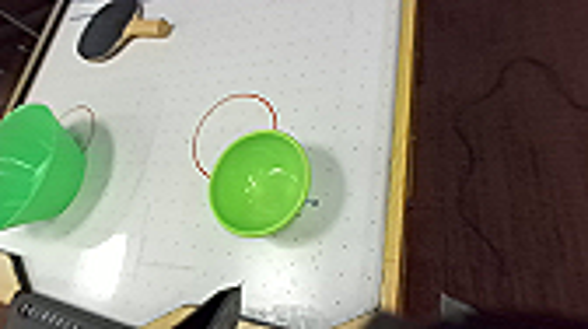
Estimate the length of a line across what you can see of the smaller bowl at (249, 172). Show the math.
Physical size ≈ 9.7 cm
Edge pixels: (227, 150), (291, 214)
Size in pixels = √((291 − 227)² + (214 − 150)²) = 91 px
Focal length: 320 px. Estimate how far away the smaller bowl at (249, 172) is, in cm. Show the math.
Distance = focal length × physical size ÷ size in pixels = 320 × 9.7 ÷ 91 = 34.1 cm
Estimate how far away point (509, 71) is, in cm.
103.4
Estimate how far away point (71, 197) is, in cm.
48.1
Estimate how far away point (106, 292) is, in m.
0.395
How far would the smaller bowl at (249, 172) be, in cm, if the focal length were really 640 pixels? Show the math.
Distance = focal length × physical size ÷ size in pixels = 640 × 9.7 ÷ 91 = 68.2 cm
